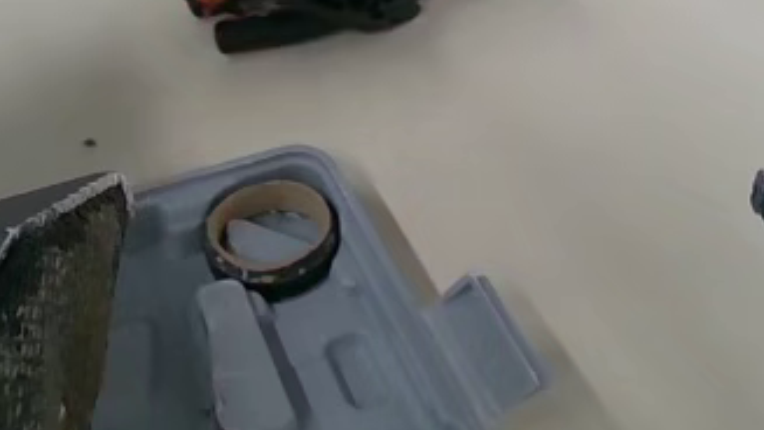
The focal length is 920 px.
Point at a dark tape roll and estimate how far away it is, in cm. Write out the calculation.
Position in the image: (274, 281)
Edges: (204, 240), (337, 240)
Span in the image = 337 - 204 = 133 px
Physical span ≈ 4.2 cm
Depth = focal length * physical span / span in the image = 920 * 4.2 / 133 = 29.1 cm
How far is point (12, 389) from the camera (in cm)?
6.9
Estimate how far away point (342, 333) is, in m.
0.272
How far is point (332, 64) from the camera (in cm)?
38.4
